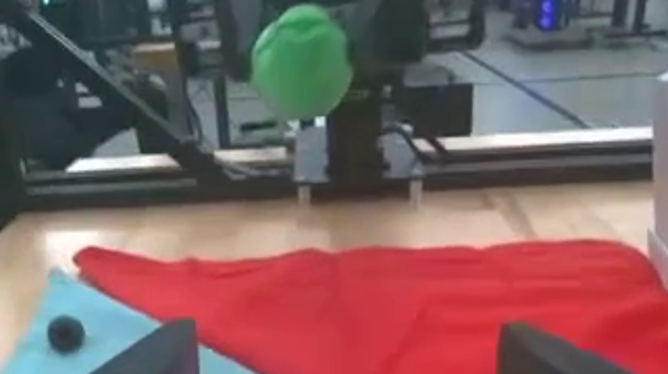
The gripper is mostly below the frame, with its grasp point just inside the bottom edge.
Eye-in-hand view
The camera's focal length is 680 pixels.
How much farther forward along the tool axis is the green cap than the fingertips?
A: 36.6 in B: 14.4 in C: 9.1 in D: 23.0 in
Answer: C
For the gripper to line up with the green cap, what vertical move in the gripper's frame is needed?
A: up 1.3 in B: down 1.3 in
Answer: A
